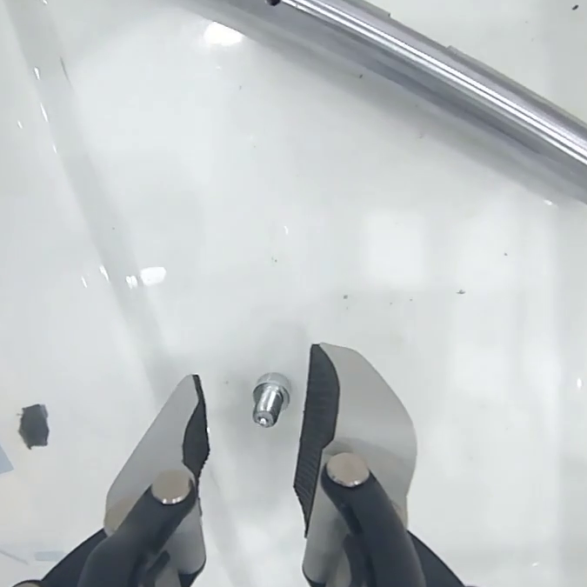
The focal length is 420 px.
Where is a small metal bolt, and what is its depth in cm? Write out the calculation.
Pixel: (270, 400)
Opposite edges: (269, 427), (272, 373)
Apparent size = sqrt((272 - 269)**2 + (427 - 373)**2) = 54 px
Actual size ~ 1.8 cm
Distance = focal length * actual size / apparent size = 420 * 1.8 / 54 = 14.0 cm
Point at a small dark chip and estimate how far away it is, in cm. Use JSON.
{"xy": [33, 427], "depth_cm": 17.4}
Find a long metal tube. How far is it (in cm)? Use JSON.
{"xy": [349, 48], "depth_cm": 9.6}
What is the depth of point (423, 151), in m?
0.111
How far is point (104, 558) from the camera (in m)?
0.070
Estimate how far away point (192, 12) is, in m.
0.107
